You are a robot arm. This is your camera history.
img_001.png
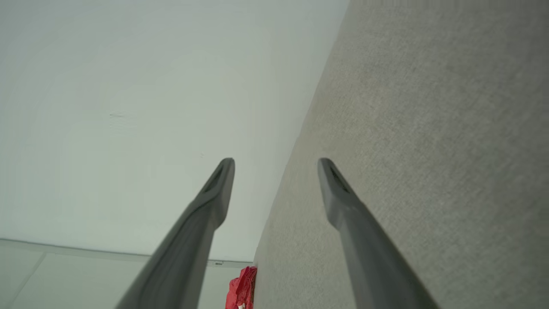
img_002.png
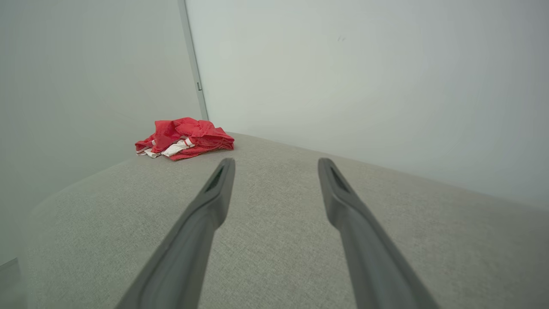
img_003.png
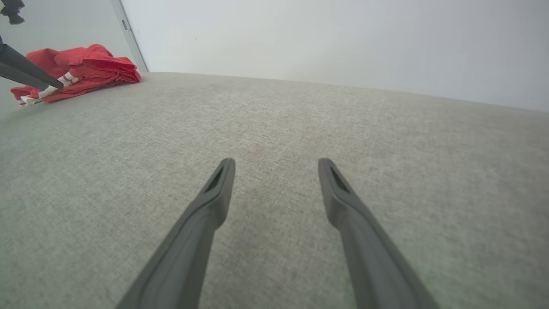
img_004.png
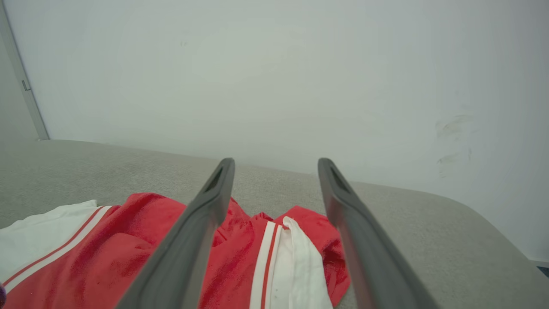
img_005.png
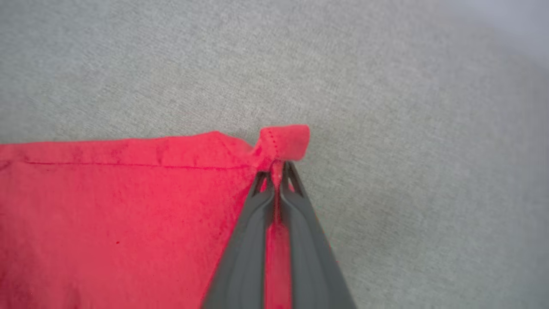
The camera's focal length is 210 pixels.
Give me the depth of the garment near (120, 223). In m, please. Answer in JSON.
{"answer_m": 0.140}
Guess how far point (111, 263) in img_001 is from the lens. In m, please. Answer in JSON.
{"answer_m": 0.889}
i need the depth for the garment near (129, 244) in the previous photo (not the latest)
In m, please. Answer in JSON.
{"answer_m": 0.212}
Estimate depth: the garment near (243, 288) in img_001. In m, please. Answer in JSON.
{"answer_m": 0.578}
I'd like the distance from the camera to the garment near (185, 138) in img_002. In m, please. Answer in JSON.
{"answer_m": 0.514}
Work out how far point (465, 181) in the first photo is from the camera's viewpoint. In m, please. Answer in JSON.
{"answer_m": 0.118}
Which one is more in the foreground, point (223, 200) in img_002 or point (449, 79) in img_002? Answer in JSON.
{"answer": "point (223, 200) in img_002"}
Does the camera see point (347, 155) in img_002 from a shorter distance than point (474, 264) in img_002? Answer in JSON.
{"answer": false}
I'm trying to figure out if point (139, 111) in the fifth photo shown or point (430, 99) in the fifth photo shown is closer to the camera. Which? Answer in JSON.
{"answer": "point (139, 111) in the fifth photo shown"}
